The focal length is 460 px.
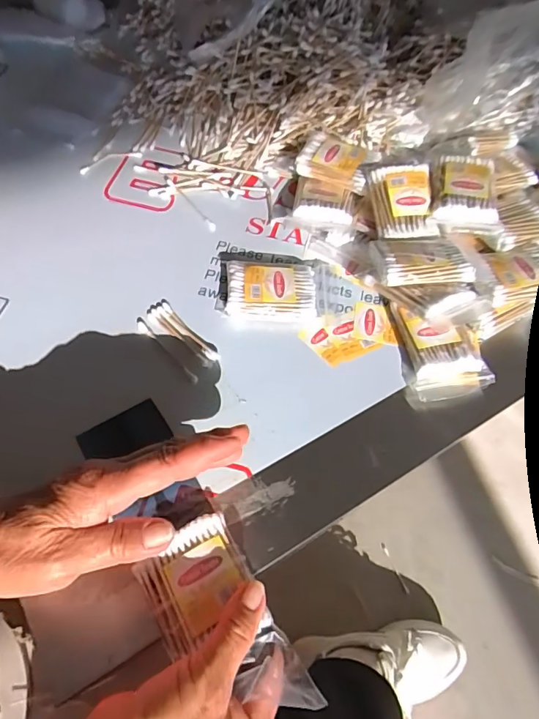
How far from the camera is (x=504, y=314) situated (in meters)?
0.398

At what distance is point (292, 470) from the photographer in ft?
1.092

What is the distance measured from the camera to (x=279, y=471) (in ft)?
1.088

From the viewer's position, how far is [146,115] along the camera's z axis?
514mm

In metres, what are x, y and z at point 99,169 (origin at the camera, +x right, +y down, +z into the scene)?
(-0.173, -0.193, 0.466)

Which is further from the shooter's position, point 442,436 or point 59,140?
point 59,140

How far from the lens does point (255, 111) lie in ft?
1.640

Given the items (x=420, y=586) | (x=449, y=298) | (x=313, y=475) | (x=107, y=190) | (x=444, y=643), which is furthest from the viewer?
(x=420, y=586)

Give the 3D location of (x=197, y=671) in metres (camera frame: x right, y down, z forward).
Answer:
(-0.036, 0.157, 0.231)

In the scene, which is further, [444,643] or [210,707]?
[444,643]

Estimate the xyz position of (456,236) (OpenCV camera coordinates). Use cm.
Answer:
(17.2, -11.3, 42.2)

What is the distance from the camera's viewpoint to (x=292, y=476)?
331 mm

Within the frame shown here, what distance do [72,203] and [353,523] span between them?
623mm

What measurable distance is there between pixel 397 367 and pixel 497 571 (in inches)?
22.31

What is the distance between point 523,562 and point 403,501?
22.3cm

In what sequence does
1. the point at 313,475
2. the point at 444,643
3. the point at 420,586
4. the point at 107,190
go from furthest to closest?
the point at 420,586
the point at 444,643
the point at 107,190
the point at 313,475

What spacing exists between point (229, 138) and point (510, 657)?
2.713 feet

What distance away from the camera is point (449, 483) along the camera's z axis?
79.8cm

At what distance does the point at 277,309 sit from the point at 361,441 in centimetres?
12.8

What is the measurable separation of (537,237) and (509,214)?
3.4cm

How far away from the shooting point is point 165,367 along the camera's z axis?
0.366 m

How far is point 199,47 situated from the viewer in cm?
49.1

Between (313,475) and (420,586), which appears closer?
(313,475)
